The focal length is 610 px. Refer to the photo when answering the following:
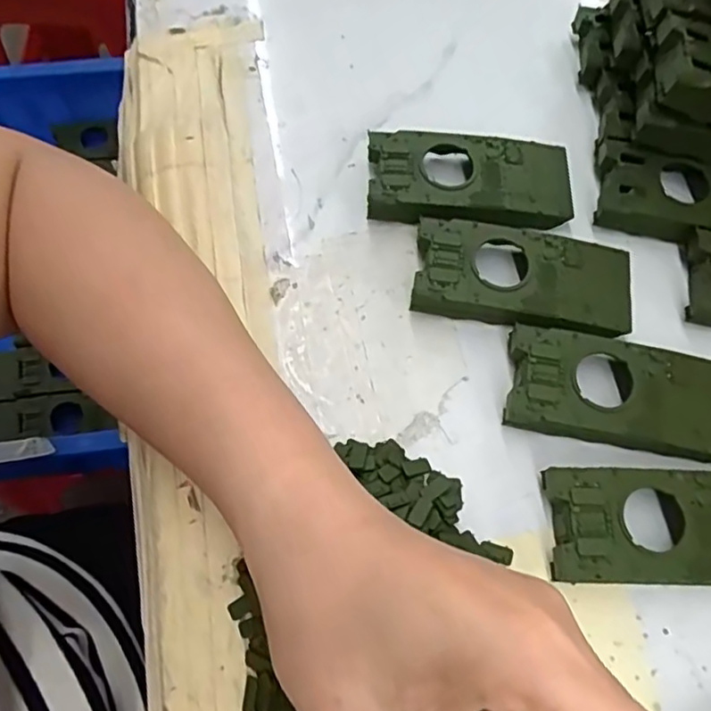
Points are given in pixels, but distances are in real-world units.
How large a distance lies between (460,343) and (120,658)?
0.290 meters

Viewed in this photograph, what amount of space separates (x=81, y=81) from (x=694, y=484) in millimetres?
585

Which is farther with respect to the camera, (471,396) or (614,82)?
(614,82)

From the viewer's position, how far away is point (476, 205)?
1.018 feet

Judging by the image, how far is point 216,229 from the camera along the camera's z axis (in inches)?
12.28

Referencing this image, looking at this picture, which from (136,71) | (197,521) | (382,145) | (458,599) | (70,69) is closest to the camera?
(458,599)

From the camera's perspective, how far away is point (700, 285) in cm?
30.0

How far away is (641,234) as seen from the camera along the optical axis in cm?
32.0

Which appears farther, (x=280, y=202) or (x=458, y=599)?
(x=280, y=202)

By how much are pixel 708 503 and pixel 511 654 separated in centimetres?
15.8

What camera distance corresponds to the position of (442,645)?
145 mm

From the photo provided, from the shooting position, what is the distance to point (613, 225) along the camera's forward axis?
0.318 m

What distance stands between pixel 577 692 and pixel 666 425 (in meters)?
0.165

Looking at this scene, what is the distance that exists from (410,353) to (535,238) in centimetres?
8.4

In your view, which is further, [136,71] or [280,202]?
[136,71]

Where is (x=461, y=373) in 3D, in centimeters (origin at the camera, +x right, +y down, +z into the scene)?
(5.1, 0.9, 29.3)

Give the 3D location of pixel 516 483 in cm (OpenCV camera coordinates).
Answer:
(7.2, 5.8, 27.3)

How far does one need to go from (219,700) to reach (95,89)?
548 millimetres

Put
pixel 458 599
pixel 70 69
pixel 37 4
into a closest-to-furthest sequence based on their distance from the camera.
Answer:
pixel 458 599 < pixel 70 69 < pixel 37 4

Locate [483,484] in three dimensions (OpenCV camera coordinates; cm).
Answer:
(5.7, 5.8, 27.3)

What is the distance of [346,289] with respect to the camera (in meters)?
0.309

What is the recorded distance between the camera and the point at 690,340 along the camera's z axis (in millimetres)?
299

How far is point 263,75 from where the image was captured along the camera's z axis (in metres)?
0.361
